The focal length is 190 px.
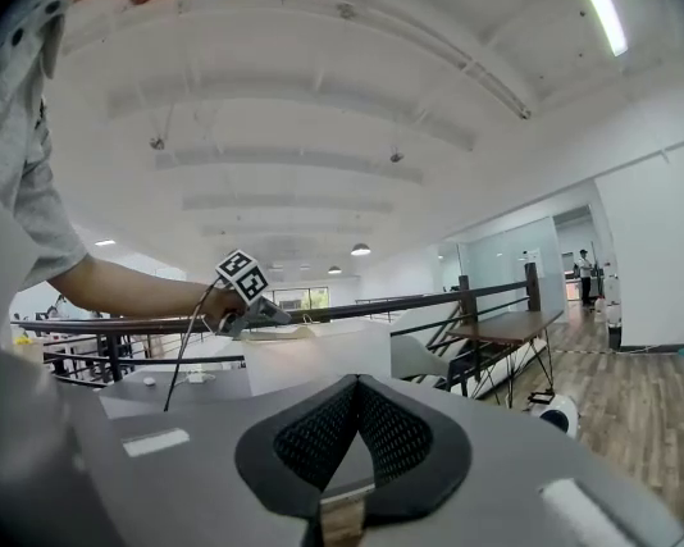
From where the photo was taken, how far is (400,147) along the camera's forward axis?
124.00 inches

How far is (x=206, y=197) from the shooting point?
3.897 m

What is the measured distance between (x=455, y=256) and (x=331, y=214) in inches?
145.20

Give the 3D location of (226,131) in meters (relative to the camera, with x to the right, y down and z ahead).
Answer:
(-1.872, -2.243, 2.471)

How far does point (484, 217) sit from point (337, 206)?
3296mm

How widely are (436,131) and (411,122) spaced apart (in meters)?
0.452

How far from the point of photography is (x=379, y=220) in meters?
5.818

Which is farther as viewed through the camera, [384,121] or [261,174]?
[261,174]

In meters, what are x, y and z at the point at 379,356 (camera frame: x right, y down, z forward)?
(0.088, 0.198, 0.430)

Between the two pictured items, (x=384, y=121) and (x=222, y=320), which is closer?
(x=222, y=320)

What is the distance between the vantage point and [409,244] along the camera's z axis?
5.062 meters

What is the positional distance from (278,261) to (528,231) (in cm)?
773.3

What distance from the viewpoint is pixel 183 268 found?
4.410 metres

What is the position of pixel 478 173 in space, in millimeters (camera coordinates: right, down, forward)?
(2475, -1878, 2851)

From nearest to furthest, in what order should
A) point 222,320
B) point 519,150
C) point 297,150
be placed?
point 222,320, point 519,150, point 297,150

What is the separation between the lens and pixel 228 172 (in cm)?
333.9

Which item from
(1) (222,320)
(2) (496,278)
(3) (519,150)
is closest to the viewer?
(1) (222,320)

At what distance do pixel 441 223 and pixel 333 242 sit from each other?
393.5 centimetres

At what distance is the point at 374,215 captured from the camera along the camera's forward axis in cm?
545.6

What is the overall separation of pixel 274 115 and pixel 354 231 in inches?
169.02

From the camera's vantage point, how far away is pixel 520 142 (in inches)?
77.35

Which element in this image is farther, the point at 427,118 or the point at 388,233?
the point at 388,233

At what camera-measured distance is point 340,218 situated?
5450 mm
